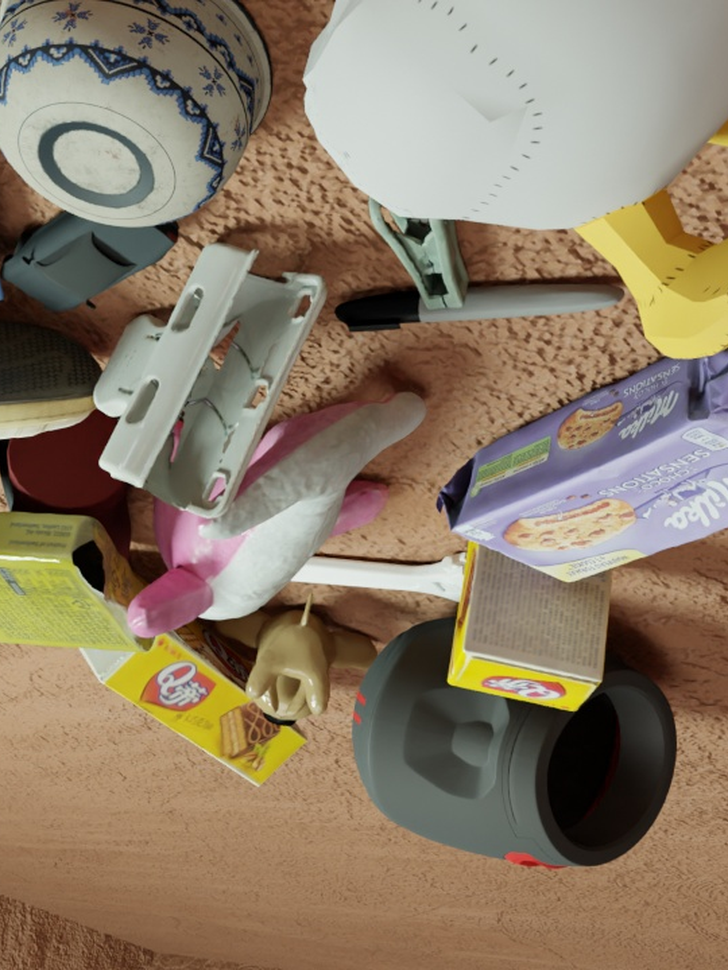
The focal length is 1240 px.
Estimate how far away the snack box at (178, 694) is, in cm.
100.7
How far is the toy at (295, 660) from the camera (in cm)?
95.0
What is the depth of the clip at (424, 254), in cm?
55.1
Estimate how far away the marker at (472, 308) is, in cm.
58.3
